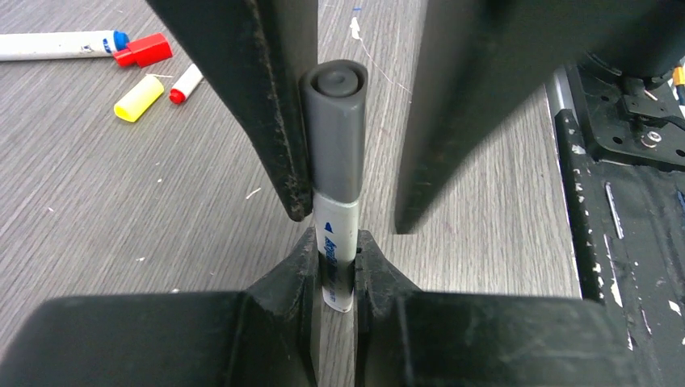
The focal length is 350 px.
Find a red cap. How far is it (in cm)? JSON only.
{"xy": [146, 52], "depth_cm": 22.4}
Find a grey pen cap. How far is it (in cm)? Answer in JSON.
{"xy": [334, 82], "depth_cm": 5.9}
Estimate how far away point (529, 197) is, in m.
0.202
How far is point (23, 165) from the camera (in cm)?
18.2
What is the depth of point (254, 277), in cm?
16.2
